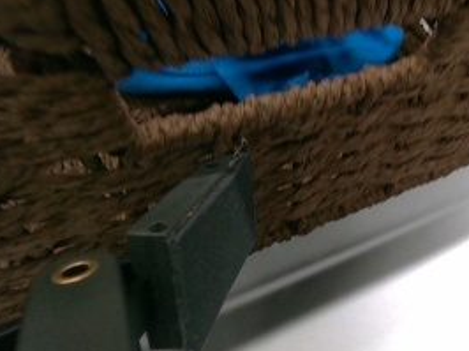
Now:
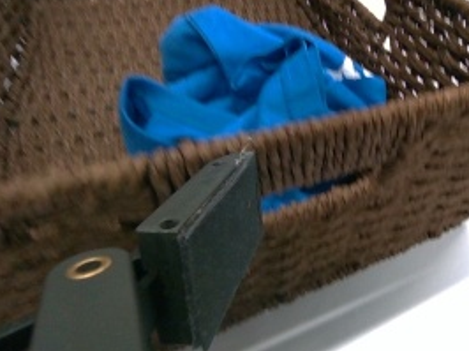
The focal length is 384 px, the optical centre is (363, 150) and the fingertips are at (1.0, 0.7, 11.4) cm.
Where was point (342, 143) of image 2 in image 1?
out of view
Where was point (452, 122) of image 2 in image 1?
out of view
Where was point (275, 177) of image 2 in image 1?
[287, 9]
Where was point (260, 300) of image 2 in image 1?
[266, 228]
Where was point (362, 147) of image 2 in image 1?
out of view
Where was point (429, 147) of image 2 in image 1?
out of view
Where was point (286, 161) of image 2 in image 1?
out of view
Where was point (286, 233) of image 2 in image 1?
[300, 127]
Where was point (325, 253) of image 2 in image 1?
[351, 166]
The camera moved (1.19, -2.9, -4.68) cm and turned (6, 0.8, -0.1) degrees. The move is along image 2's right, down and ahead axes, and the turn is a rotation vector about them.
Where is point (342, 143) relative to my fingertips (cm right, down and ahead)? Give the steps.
Same point in image 1: out of view, so can't triangulate
Depth ≈ 12.6 cm
Right of the camera = (x − centre x) × depth / focal length = (342 − 363) × 12.6 / 384 = -0.7 cm
Down from the camera = (y − centre y) × depth / focal length = (143 − 150) × 12.6 / 384 = -0.2 cm
Offset = (right, down, depth) − fingertips = (-0.7, -0.2, 12.6) − (1.0, 0.7, 11.4) = (-1.7, -0.9, 1.2) cm
Would the fingertips close on that exact spot? maybe
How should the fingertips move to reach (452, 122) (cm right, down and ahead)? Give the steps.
Same point in image 1: out of view, so can't triangulate
Depth ≈ 15.0 cm
Right of the camera = (x − centre x) × depth / focal length = (452 − 363) × 15.0 / 384 = 3.5 cm
Down from the camera = (y − centre y) × depth / focal length = (122 − 150) × 15.0 / 384 = -1.1 cm
Offset = (right, down, depth) − fingertips = (3.5, -1.1, 15.0) − (1.0, 0.7, 11.4) = (2.5, -1.8, 3.6) cm
Would the fingertips close on that exact spot? no
